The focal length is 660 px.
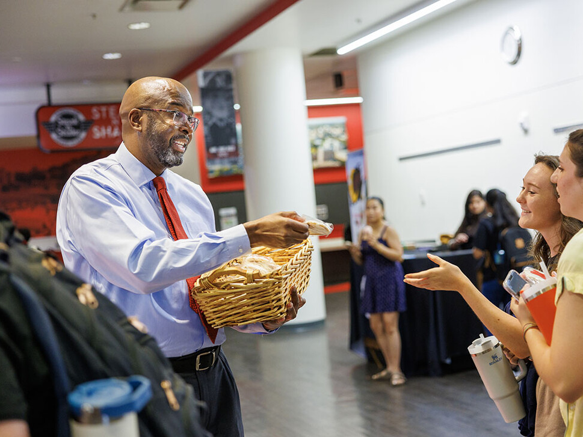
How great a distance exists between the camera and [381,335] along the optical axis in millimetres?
5775

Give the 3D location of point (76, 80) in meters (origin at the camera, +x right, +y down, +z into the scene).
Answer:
(-3.37, -2.16, 10.38)

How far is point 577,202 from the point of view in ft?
5.46

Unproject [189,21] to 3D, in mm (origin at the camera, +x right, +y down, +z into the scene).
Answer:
(-1144, -2200, 7394)

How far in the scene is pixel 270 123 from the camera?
8040 mm

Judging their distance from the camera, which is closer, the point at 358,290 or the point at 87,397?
the point at 87,397

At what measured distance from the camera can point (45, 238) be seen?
1226 cm

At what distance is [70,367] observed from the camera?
0.87 metres

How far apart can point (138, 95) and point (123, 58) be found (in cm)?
737

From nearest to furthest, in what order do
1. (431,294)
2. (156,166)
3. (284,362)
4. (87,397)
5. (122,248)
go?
1. (87,397)
2. (122,248)
3. (156,166)
4. (431,294)
5. (284,362)

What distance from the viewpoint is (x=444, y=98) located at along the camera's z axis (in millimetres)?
7569

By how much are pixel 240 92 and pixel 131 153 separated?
6367mm

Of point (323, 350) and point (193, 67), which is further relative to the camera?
point (193, 67)

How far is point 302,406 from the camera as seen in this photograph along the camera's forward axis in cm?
518

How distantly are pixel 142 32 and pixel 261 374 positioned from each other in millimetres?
4172

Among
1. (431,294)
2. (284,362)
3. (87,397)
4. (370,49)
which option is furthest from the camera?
(370,49)

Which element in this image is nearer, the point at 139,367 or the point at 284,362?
the point at 139,367

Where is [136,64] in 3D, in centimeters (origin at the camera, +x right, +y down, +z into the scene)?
(-223, -222, 954)

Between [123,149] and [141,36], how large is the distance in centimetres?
625

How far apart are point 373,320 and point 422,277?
3.89 m

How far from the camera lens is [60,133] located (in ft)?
33.0

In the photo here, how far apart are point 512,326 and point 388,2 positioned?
5.64 meters

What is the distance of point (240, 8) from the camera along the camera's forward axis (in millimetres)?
7017
